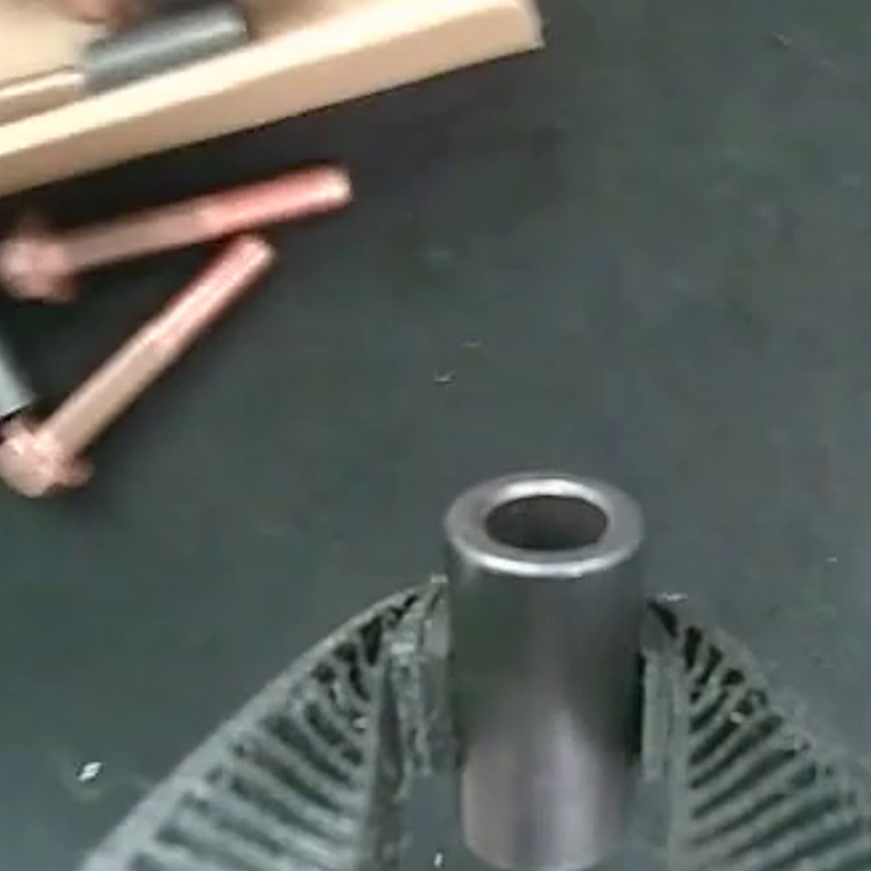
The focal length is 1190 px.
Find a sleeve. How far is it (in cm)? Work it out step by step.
Pixel: (536, 673)
Edge pixels: (454, 673), (639, 673)
Size in pixels = 639 - 454 = 185 px
Actual size ≈ 1.9 cm
Distance = focal length × actual size / size in pixels = 1190 × 1.9 / 185 = 12.2 cm
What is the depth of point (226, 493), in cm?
27.6
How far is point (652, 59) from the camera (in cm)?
26.0
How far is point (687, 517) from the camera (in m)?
0.269
